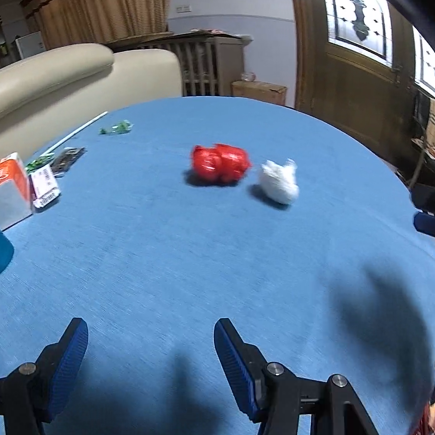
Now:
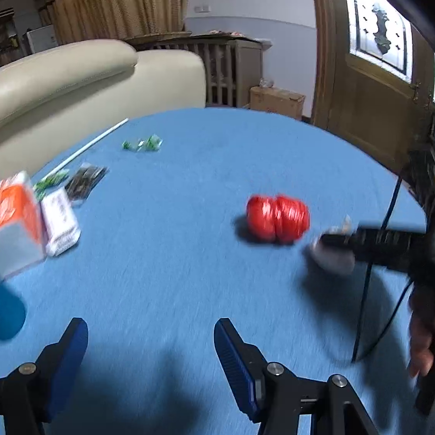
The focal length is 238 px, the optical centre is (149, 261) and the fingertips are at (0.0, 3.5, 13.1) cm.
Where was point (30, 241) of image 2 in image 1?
[20, 197]
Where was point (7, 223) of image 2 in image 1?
[2, 182]
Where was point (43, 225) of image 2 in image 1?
[31, 190]
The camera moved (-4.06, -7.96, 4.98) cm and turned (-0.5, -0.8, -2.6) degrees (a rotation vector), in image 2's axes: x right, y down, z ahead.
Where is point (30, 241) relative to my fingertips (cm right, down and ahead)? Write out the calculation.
In image 1: (20, 197)
Lens distortion: too large to triangulate
Estimated depth: about 25.5 cm
Right of the camera: about -14.0 cm
Down from the camera: about -2.4 cm
Offset = (right, down, depth) - fingertips = (-14.0, -2.4, 25.5) - (0.0, 3.5, 13.1) = (-14.0, -5.9, 12.4) cm
Between the fingers? no
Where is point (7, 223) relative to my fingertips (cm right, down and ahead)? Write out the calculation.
In image 1: (2, 182)
Lens distortion: too large to triangulate
Estimated depth: about 22.4 cm
Right of the camera: about -15.5 cm
Down from the camera: about -4.2 cm
Offset = (right, down, depth) - fingertips = (-15.5, -4.2, 22.4) - (0.0, 3.5, 13.1) = (-15.5, -7.7, 9.3) cm
Between the fingers? no
